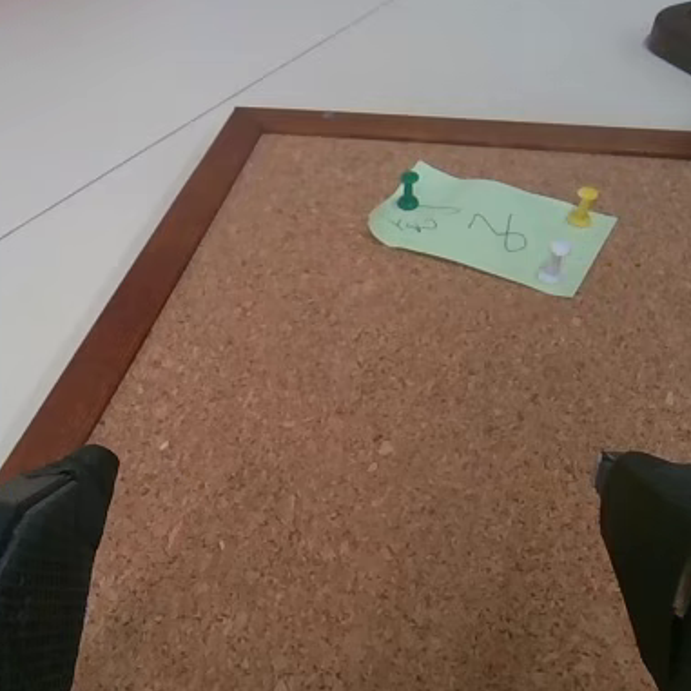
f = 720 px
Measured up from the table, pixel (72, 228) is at 0.00 m.
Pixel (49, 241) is 0.00 m above the table.
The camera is 0.16 m above the table.
